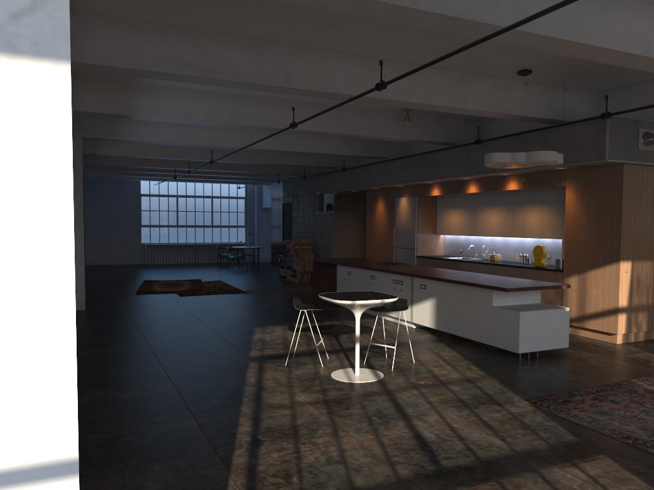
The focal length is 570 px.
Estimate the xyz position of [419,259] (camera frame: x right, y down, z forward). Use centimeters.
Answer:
(160, 6, 1329)

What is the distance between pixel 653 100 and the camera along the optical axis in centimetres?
849

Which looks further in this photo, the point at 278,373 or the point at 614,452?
the point at 278,373

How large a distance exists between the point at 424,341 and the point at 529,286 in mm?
1860

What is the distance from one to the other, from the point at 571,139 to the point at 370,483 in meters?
6.60

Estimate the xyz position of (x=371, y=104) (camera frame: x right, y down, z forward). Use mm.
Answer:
(369, -2796, 10365)

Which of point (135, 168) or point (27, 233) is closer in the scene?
point (27, 233)

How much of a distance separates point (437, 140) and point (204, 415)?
7.96m

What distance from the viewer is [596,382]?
644 cm

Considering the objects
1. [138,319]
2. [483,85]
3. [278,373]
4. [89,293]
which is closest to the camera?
[278,373]

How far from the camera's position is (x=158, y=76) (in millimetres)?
6512

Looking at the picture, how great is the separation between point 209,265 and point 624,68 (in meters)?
19.1

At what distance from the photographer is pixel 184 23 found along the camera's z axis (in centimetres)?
620

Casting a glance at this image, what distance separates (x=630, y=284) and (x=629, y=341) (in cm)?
90

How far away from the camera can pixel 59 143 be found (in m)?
0.83

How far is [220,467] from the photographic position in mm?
4130

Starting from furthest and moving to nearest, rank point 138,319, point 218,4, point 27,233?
point 138,319 → point 218,4 → point 27,233

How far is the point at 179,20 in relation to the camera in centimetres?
612

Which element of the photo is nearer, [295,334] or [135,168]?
[295,334]

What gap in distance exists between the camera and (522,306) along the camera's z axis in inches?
308

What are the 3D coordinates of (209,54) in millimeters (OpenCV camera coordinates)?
(-1646, -2351, 6551)

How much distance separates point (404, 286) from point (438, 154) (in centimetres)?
330

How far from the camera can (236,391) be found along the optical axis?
19.7 ft
